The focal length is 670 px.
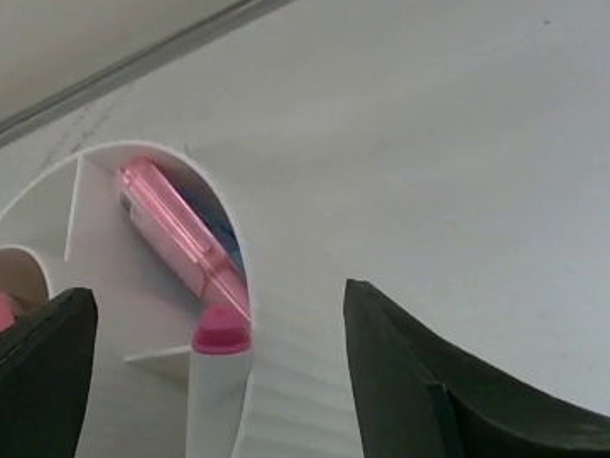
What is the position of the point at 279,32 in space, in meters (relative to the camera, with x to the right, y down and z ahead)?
(-0.013, -0.098, 0.333)

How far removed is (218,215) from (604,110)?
134 mm

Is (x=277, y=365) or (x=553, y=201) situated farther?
(x=553, y=201)

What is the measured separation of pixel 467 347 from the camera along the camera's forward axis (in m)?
0.226

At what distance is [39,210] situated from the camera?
23.6cm

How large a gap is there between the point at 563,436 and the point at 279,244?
109 millimetres

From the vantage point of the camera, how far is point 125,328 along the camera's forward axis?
0.576ft

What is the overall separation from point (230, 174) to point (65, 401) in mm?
201

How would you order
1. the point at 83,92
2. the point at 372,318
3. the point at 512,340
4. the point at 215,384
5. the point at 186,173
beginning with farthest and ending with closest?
the point at 83,92
the point at 512,340
the point at 186,173
the point at 215,384
the point at 372,318

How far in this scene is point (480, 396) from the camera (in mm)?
86

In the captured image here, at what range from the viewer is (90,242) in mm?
205

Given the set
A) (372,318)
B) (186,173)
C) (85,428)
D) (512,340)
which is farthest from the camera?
(512,340)

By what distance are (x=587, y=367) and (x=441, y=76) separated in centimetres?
12.4

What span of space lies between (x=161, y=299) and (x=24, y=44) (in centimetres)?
28.7

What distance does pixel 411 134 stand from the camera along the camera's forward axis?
26.8 centimetres

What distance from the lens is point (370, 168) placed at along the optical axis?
27.3cm

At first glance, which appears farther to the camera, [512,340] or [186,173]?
[512,340]

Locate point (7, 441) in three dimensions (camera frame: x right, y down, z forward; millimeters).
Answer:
(-42, 30, 92)

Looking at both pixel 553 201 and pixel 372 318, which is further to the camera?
pixel 553 201

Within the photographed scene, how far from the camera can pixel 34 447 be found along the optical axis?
104 millimetres

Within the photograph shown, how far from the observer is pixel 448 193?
0.250 meters

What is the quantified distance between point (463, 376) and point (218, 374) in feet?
0.225

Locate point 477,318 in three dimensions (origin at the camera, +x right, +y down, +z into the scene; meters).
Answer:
(0.056, 0.030, 0.228)
